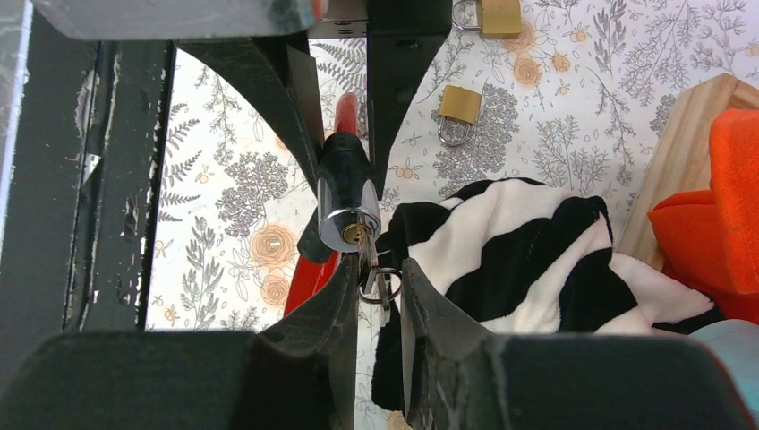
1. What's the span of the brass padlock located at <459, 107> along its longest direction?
5.7cm
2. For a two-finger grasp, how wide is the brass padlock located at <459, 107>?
3.6cm
